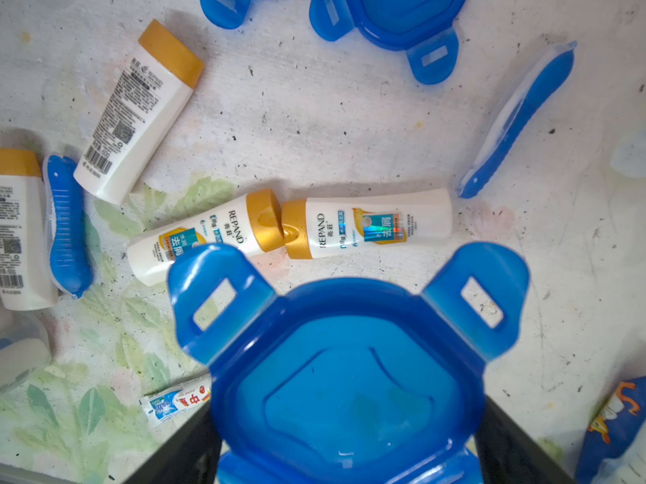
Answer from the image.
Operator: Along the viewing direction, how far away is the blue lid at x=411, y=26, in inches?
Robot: 7.1 in or so.
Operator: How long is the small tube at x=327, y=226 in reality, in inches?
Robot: It comes to about 4.7 in.
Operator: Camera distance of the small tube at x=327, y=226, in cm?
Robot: I'd estimate 19.4 cm.
